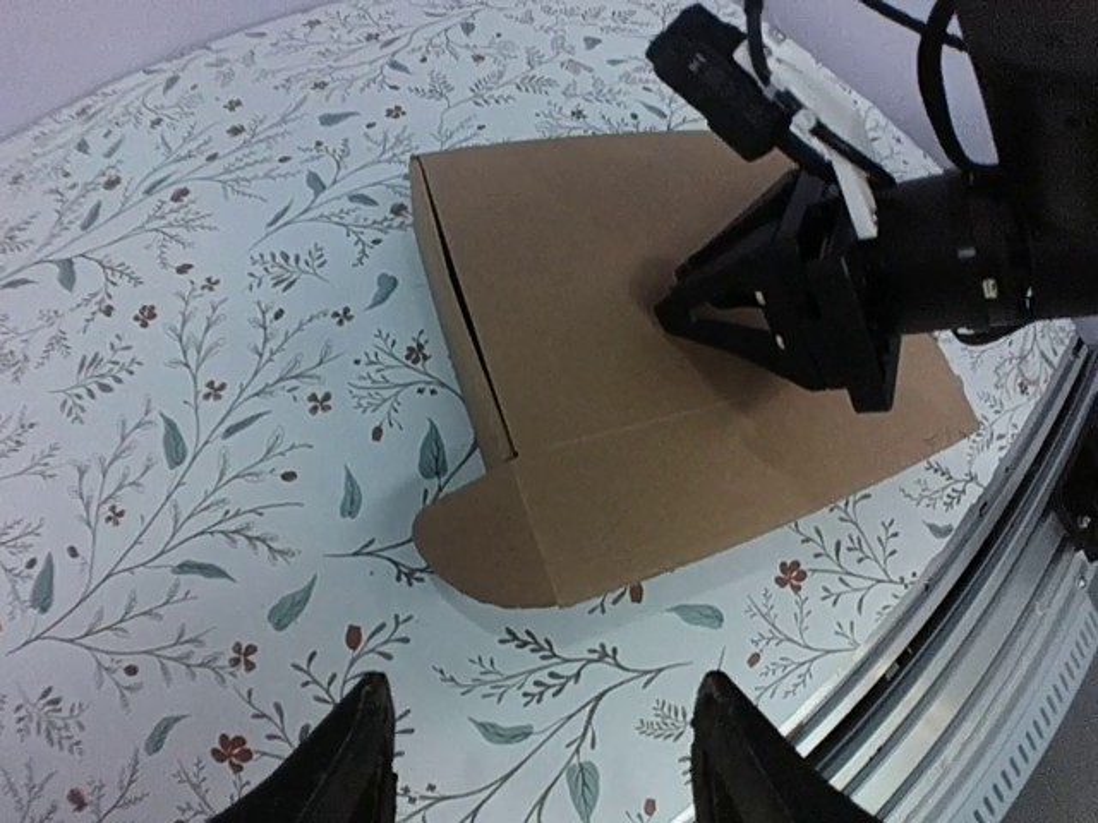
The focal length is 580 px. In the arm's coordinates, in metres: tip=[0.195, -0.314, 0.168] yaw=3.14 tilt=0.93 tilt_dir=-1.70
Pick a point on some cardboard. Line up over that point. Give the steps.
Cardboard: pixel (642, 453)
Spot straight below the gripper: (483, 691)
Offset right in the picture ≈ 0.054 m
Offset up in the picture ≈ 0.091 m
Picture right, in the arm's axes = (cos(yaw), sin(yaw)) = (cos(3.14), sin(3.14)) = (-1.000, 0.002)
Picture up, in the arm's axes = (-sin(yaw), cos(yaw)) = (-0.002, -1.000)
Move = offset right · picture right + offset up · picture up = 0.054 · (-1.000, 0.002) + 0.091 · (-0.002, -1.000) = (-0.054, -0.091) m
Target = tip + move = (0.195, -0.314) + (-0.054, -0.091) = (0.141, -0.405) m
Distance to move = √((-0.054)² + (-0.091)²) = 0.106 m
Lined up already (within 0.02 m)? 0.106 ≥ 0.02, so no
